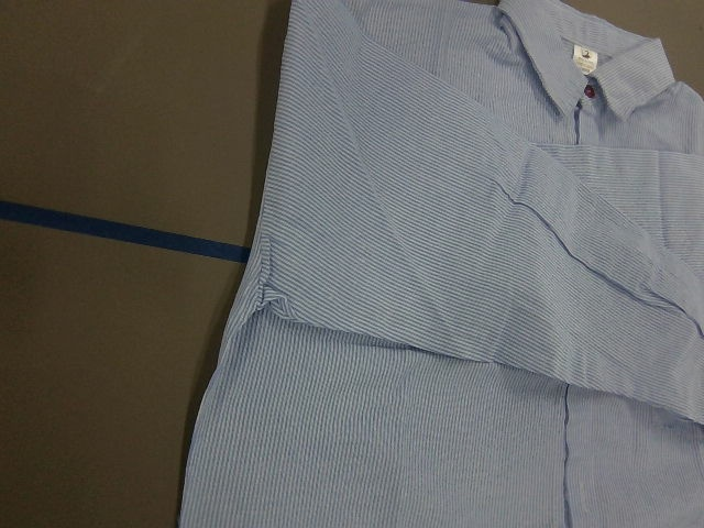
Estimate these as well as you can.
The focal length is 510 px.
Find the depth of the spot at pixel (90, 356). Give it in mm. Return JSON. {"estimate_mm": 279}
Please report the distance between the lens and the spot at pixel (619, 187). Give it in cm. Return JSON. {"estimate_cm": 45.1}
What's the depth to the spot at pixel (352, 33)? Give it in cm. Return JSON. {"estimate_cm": 35.6}
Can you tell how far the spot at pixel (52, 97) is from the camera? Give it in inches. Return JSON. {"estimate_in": 11.4}
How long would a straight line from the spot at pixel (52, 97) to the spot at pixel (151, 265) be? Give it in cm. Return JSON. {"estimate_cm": 11.0}
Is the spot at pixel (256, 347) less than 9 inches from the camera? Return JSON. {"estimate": false}
